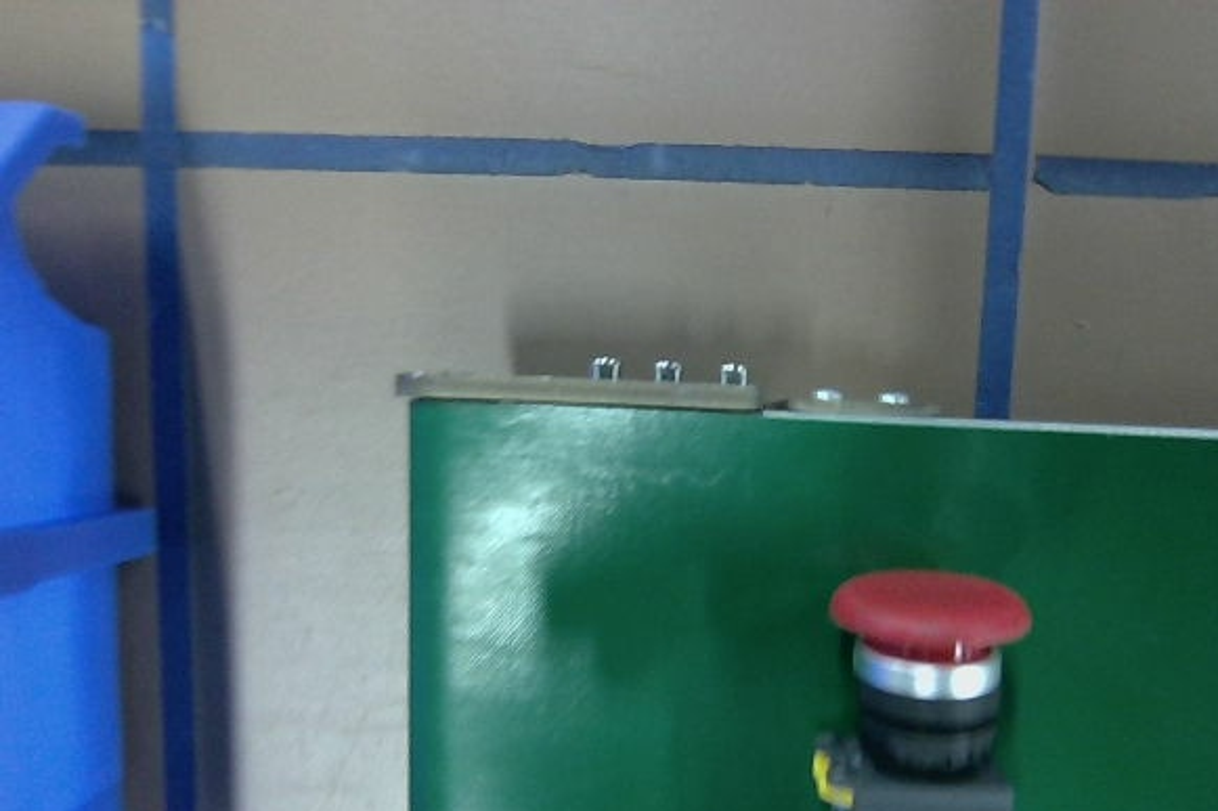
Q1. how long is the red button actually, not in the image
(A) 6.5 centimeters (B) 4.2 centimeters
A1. B

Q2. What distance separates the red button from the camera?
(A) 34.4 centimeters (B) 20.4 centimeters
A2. B

